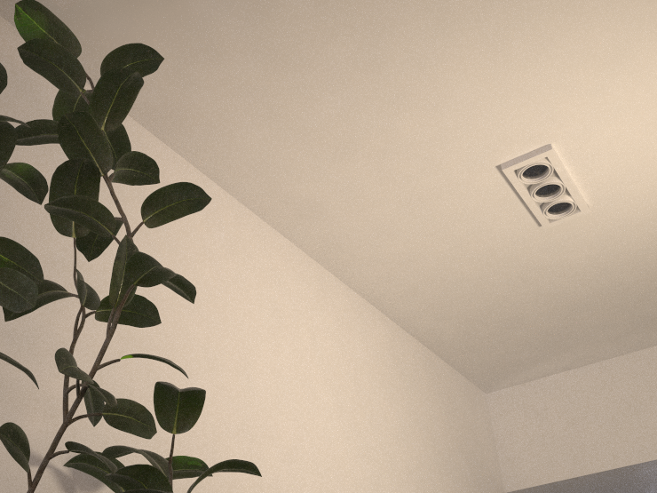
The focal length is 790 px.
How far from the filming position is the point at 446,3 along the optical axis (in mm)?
3086

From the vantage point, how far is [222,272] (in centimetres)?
363

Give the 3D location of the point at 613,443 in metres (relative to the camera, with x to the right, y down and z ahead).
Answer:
(2.07, 1.44, 5.70)

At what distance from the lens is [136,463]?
8.84 ft

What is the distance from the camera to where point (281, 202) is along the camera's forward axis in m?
4.04

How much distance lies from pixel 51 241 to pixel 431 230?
88.0 inches

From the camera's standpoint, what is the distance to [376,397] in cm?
459

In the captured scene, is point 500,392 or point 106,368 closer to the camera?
point 106,368

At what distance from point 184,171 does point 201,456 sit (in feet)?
4.40

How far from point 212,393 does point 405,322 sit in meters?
2.25

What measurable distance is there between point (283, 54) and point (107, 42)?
0.69 meters

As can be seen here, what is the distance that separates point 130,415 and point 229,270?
6.01 feet

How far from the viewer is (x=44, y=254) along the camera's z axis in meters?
2.69

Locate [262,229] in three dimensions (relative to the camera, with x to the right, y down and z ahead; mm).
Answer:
(-346, -87, 4110)

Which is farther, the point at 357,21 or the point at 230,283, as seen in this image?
the point at 230,283

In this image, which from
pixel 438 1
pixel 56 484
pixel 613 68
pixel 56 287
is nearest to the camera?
pixel 56 287

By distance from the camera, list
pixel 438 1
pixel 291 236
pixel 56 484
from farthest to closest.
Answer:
pixel 291 236
pixel 438 1
pixel 56 484

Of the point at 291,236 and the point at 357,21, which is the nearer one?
the point at 357,21

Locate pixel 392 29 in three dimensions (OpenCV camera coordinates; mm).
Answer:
(251, -848, 3170)

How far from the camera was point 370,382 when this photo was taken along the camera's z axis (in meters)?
4.58

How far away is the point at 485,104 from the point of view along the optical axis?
3567mm

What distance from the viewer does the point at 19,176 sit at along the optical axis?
7.11 feet

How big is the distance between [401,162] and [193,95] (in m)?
1.07
